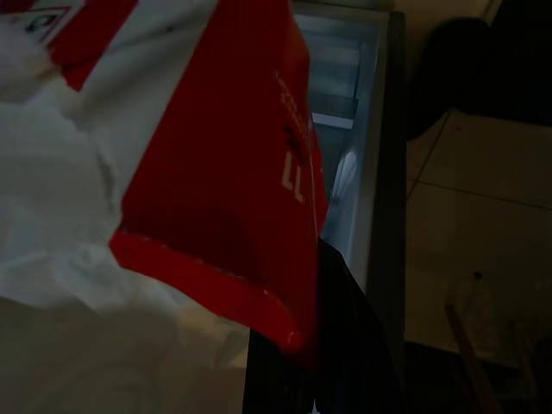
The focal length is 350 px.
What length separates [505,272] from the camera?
869mm

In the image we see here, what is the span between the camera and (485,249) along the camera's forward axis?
2.782ft

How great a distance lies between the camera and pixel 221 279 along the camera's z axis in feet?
0.186

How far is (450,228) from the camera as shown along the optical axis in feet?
2.759

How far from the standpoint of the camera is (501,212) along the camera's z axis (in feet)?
2.674

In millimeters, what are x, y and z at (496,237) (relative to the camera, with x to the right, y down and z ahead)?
(513, 78, 833)

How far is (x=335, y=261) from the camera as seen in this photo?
8.0 centimetres

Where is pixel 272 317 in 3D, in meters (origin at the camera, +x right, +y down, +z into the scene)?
(-0.001, 0.019, 0.059)

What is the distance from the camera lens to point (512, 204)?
809 millimetres

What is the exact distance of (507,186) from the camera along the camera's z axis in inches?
31.56

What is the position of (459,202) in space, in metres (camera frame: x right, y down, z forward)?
(0.417, -0.007, 0.820)

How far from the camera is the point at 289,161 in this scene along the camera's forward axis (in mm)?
80
